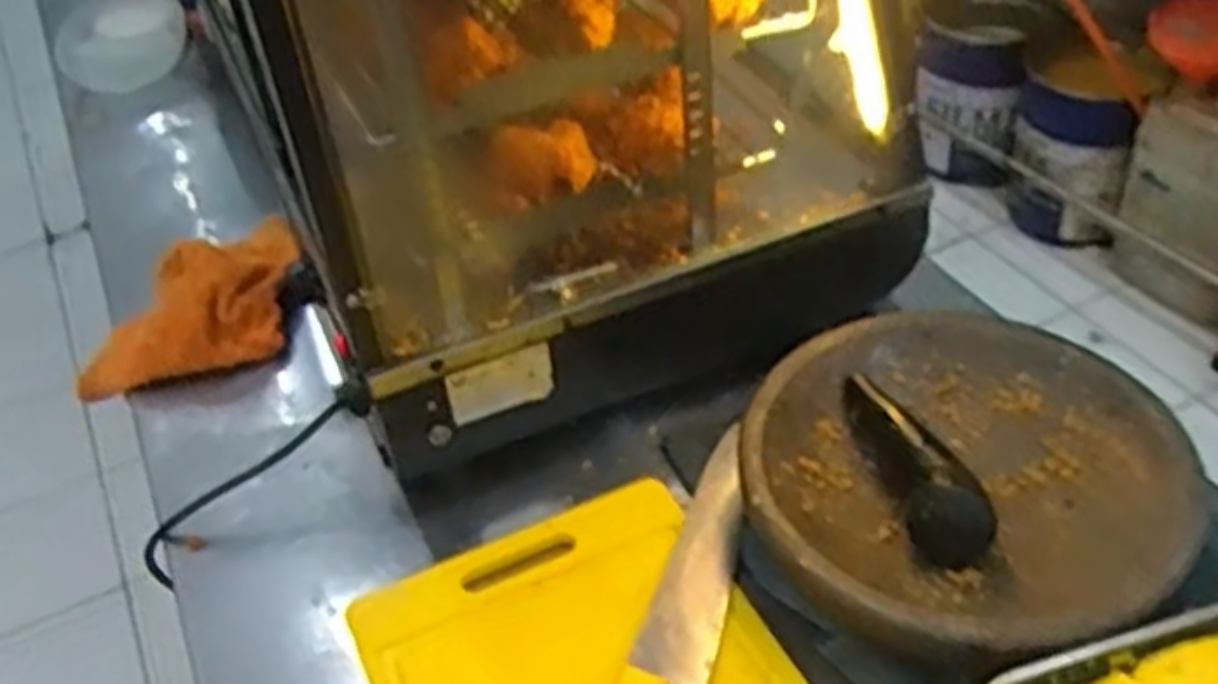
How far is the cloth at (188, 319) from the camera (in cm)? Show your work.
Opposite edges: (78, 397), (287, 222)
True size: about 25.3 cm
Size in pixels = sqrt((287 - 78)^2 + (397 - 222)^2) = 273 px
Focal length: about 1140 px
Distance from the camera = focal length * true size / size in pixels = 1140 * 25.3 / 273 = 105.6 cm
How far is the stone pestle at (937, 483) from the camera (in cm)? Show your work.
Opposite edges: (860, 373), (959, 570)
True size: about 15.0 cm
Size in pixels = sqrt((959 - 860)^2 + (570 - 373)^2) = 220 px
Distance from the camera = focal length * true size / size in pixels = 1140 * 15.0 / 220 = 77.7 cm
